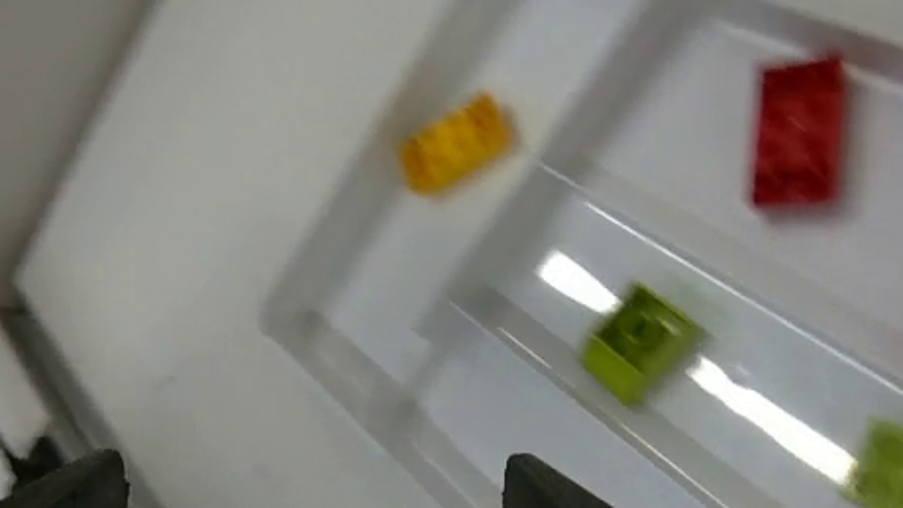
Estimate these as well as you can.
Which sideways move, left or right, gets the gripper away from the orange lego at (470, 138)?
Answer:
left
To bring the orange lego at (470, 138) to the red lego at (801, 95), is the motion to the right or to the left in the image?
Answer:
right
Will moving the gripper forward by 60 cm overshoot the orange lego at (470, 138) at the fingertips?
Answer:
yep
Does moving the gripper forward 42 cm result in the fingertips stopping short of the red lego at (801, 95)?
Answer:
nope
